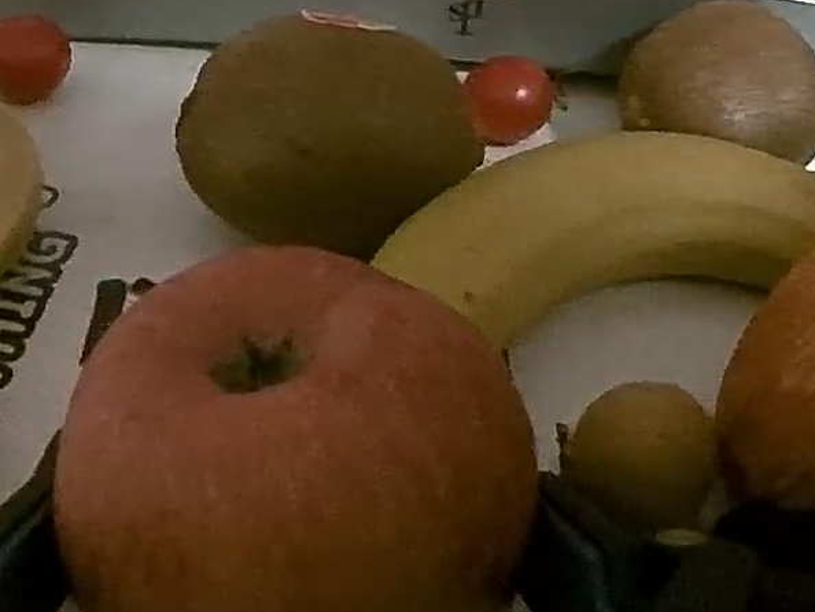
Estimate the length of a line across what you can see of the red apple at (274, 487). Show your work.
Physical size ≈ 5.8 cm
Opposite edges: (65, 420), (514, 565)
Size in pixels = √((514 - 65)² + (565 - 420)²) = 472 px
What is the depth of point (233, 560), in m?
0.108
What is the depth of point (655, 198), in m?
0.216
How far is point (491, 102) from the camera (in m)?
0.272
